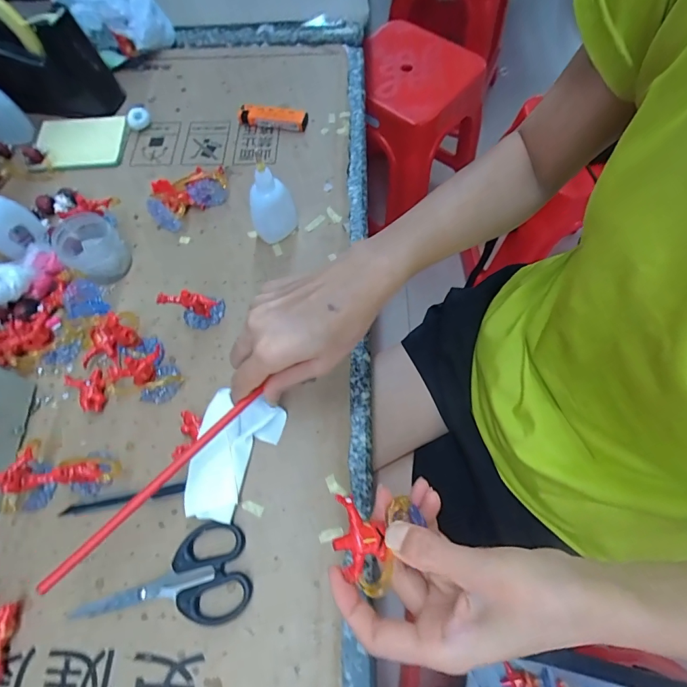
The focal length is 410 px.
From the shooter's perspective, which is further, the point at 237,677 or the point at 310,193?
the point at 310,193

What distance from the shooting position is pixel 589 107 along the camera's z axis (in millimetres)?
287

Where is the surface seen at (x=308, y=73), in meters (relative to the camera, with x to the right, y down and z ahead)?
(-0.047, -0.361, 0.552)

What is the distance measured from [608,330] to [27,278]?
0.484 metres

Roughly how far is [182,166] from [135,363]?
266 millimetres

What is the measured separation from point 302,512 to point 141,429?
0.154 metres

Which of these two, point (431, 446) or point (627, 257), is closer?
point (627, 257)

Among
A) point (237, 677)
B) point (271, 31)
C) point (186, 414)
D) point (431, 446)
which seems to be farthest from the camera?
point (271, 31)

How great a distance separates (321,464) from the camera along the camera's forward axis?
0.337 m

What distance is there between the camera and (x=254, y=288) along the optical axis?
40.0 centimetres

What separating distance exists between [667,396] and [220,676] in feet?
1.107

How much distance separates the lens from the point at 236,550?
12.03 inches

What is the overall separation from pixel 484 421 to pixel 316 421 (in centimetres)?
18.9

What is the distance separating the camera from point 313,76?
0.554m

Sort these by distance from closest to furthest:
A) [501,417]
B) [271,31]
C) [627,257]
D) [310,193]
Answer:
[627,257] < [501,417] < [310,193] < [271,31]

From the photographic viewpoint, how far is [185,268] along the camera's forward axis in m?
0.412

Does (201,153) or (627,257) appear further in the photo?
(201,153)

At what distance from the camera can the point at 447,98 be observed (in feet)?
2.925

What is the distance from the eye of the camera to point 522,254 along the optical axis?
603 millimetres

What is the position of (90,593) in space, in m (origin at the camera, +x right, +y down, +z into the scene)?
(-0.186, 0.184, 0.304)

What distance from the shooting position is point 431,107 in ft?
2.890

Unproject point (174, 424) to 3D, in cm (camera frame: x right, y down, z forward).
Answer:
(-14.4, 6.9, 35.0)

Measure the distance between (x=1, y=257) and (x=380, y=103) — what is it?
75.6 cm
